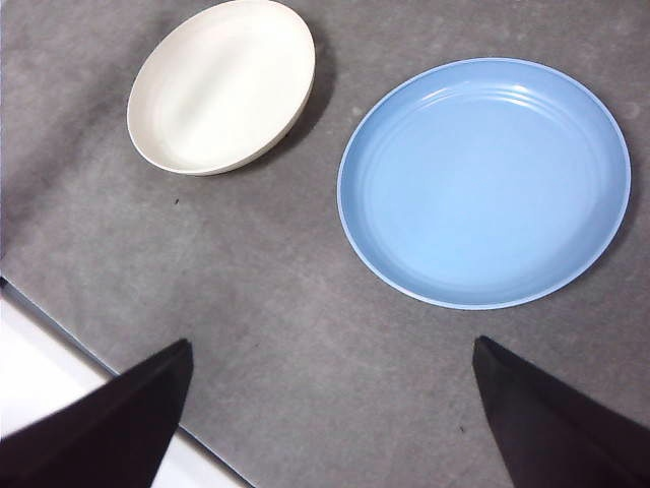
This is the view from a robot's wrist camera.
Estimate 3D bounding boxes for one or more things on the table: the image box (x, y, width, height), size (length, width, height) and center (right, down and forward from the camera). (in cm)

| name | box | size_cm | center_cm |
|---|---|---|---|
| blue plate | [337, 58, 294, 251] | [19.6, 19.3, 2.3] | [11.0, -4.7, 34.2] |

